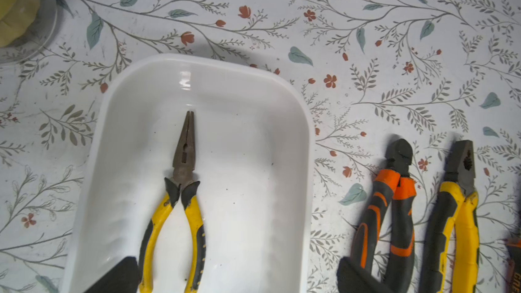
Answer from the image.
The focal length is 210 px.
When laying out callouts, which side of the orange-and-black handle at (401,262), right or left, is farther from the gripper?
Right.

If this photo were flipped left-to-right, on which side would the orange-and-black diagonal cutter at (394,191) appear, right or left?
Left.

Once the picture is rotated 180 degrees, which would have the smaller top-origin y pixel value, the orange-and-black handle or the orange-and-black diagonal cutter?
The orange-and-black handle.

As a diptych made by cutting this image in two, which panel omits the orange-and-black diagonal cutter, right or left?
Left.

